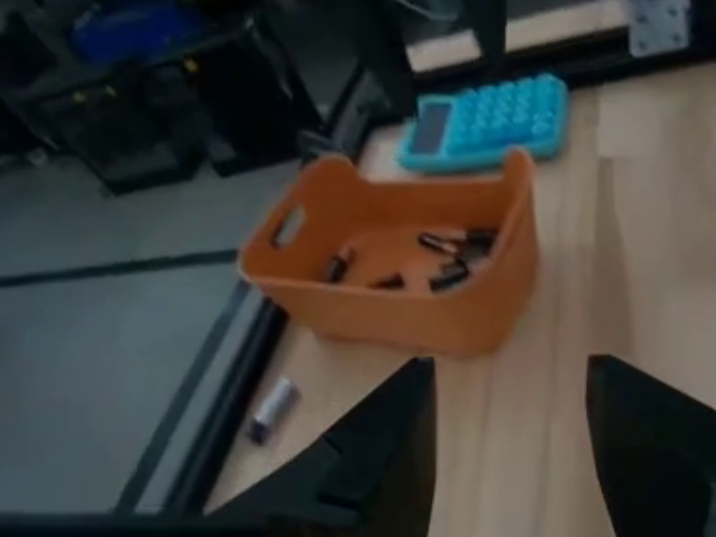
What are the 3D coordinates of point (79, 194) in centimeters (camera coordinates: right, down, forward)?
(-132.4, -35.7, 315.8)

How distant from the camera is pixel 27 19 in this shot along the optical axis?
10.121ft

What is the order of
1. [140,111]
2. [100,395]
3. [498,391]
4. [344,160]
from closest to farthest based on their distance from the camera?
1. [498,391]
2. [344,160]
3. [100,395]
4. [140,111]

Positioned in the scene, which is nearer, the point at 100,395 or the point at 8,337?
the point at 100,395

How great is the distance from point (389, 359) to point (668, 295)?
19.5 centimetres

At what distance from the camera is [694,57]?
518 mm

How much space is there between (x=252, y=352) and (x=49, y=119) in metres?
2.766

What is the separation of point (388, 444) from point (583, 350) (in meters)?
0.330

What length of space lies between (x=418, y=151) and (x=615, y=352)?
0.285 metres

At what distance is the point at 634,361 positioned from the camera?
1.142ft

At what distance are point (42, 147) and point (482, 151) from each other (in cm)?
353.3

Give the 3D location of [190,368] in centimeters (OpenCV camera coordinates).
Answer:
(-48.2, 29.6, 186.8)

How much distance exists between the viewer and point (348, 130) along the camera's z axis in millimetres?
673

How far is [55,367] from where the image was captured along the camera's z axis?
218.3 cm

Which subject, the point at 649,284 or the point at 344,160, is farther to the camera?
the point at 344,160

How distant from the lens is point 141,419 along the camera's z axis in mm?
1802

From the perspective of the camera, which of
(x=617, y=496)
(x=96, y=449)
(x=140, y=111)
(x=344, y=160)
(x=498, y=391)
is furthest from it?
(x=140, y=111)

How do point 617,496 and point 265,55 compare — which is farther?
point 265,55

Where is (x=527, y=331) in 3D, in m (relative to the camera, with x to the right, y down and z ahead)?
(0.115, 0.043, 0.400)

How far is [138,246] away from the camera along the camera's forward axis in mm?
2551

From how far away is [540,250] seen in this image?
44.6cm

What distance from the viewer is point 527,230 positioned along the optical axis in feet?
1.296

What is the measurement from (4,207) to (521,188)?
3578 millimetres
